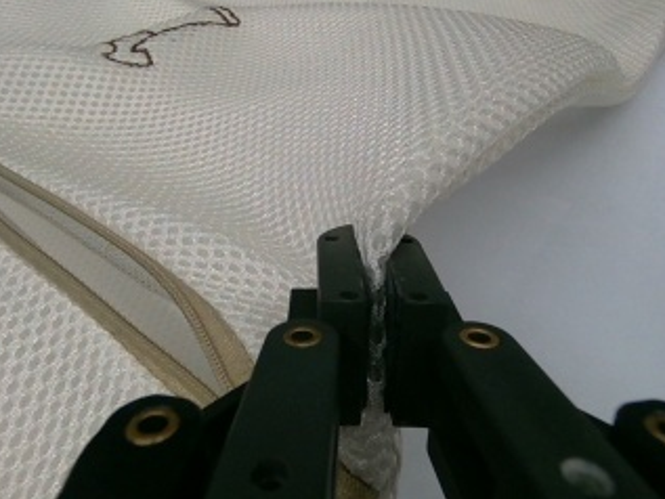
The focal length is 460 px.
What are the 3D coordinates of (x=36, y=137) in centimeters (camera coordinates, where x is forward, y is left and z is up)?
(17.7, 11.7, 4.4)

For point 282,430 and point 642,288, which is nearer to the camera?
point 282,430

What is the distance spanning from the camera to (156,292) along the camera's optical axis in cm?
12.5

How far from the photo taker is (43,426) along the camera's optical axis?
0.319ft

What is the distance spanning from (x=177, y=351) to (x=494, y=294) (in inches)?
4.98

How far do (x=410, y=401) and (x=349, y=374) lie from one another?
0.037 feet

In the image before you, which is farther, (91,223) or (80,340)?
(91,223)

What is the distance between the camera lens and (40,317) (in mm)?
118

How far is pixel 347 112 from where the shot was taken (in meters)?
0.18

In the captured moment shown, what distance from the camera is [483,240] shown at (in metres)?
0.20

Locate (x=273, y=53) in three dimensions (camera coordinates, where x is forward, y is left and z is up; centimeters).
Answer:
(21.2, 2.8, 9.2)

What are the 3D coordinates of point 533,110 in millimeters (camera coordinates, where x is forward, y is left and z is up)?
(128, -56, 39)

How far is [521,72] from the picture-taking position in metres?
0.14

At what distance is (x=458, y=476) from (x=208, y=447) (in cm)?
3.6

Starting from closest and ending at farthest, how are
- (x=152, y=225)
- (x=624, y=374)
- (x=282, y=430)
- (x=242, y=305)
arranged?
(x=282, y=430) < (x=242, y=305) < (x=152, y=225) < (x=624, y=374)

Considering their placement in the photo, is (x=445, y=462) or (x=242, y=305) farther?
(x=242, y=305)

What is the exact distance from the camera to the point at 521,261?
0.631 feet

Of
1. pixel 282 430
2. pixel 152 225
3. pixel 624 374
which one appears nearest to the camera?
pixel 282 430

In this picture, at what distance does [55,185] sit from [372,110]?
4.66 inches

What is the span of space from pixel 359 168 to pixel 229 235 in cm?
5.2

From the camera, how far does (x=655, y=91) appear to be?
24.9cm

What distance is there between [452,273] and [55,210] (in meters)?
0.15

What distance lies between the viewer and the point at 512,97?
12.7cm
